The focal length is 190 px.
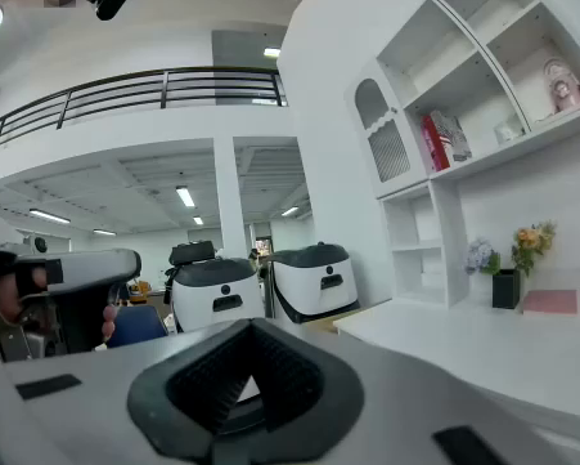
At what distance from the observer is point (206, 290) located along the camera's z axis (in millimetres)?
934

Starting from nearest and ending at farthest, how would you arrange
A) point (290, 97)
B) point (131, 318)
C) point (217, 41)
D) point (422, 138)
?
point (422, 138) → point (131, 318) → point (290, 97) → point (217, 41)

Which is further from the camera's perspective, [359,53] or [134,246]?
[134,246]

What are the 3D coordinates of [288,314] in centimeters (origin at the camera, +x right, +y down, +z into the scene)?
(0.1, 52.1, 119.6)

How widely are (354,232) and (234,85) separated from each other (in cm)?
243.0

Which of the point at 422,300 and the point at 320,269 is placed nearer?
the point at 422,300

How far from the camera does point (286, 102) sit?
236.1 centimetres

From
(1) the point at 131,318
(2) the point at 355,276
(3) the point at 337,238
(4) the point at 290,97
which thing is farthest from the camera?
(4) the point at 290,97

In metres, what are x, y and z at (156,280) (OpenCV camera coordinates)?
(-3.885, 1.484, 4.841)

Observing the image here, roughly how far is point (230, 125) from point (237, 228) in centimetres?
115.3

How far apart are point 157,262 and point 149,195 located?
2727mm

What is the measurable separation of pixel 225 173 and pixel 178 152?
1006 millimetres

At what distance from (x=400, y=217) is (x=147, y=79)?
3208mm

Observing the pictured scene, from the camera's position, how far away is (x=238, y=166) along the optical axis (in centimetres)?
289.5

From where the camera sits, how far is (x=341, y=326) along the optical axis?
0.756 meters

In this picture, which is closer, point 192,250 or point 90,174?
point 192,250

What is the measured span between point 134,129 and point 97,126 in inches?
19.17

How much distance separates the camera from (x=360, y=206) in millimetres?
1422

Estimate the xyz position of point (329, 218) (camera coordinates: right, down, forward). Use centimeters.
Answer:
(37.5, -13.0, 182.8)

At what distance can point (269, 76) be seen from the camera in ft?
7.937

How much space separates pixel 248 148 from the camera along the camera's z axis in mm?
2350

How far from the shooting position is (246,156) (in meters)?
2.545

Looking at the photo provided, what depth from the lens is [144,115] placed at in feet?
4.978
